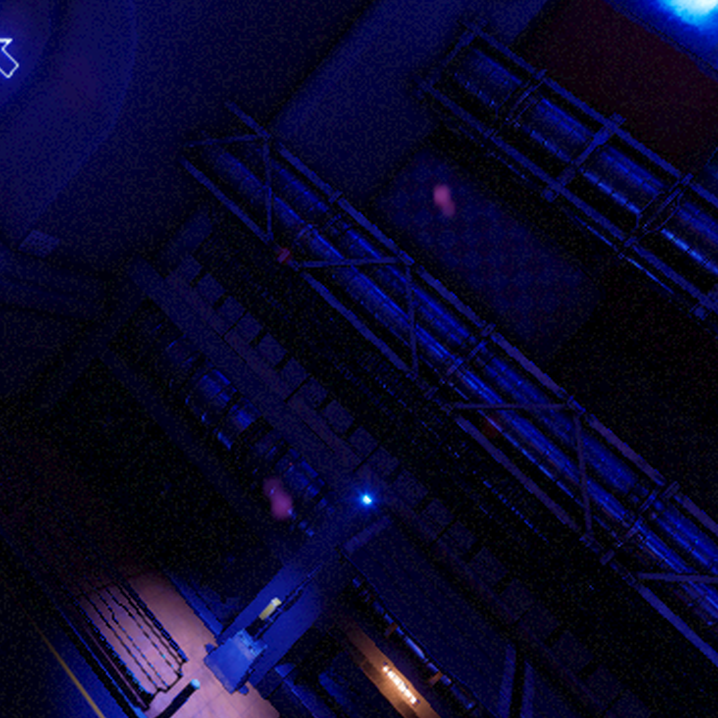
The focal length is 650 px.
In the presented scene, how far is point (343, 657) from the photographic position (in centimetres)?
1721

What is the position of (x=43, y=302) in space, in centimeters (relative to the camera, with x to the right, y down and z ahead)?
(-785, -144, 1647)

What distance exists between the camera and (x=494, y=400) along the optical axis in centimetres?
1457

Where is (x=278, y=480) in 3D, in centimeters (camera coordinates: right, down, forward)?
(-209, 316, 1746)

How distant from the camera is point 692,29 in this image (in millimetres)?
19367

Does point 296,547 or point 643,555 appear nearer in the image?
point 643,555

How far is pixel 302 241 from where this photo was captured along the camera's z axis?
1604 cm

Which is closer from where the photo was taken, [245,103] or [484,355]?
[484,355]

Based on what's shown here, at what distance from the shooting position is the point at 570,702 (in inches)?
572

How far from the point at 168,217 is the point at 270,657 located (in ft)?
40.0

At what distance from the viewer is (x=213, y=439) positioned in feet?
61.3

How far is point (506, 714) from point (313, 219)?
38.9ft

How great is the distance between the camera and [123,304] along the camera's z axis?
1881 centimetres

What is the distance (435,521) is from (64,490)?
9826 millimetres

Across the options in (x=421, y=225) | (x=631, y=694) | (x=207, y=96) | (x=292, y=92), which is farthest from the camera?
(x=421, y=225)

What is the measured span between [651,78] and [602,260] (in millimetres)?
5658

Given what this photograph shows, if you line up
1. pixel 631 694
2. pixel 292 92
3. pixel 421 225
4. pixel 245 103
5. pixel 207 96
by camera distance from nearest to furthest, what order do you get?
1. pixel 631 694
2. pixel 207 96
3. pixel 245 103
4. pixel 292 92
5. pixel 421 225

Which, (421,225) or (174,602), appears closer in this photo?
(174,602)

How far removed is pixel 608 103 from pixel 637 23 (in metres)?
2.67

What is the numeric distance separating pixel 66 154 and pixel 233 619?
41.1ft

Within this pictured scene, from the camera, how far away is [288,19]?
1654cm

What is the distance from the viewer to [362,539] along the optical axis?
43.3 ft

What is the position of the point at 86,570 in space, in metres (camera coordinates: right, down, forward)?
(-6.43, 4.96, 15.89)
